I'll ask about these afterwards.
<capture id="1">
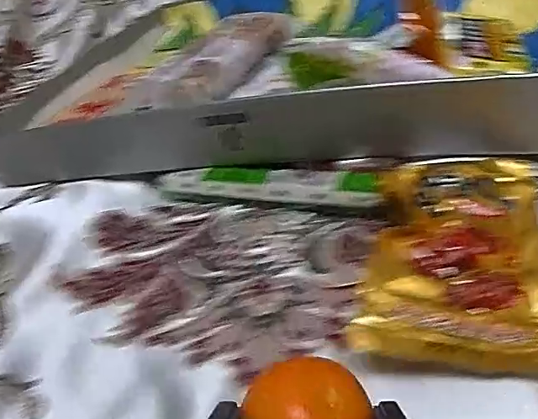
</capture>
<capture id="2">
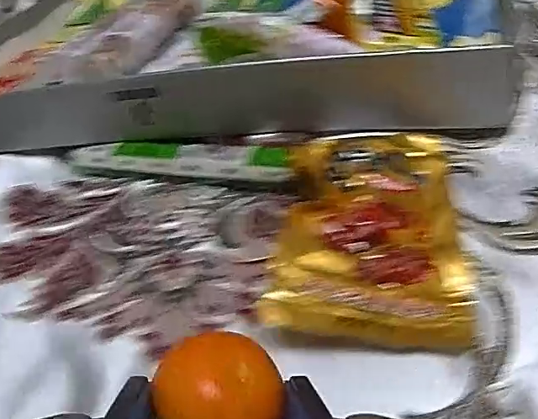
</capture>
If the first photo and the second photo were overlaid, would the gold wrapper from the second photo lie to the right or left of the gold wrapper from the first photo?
Left.
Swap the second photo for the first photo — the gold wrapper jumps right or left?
Right.
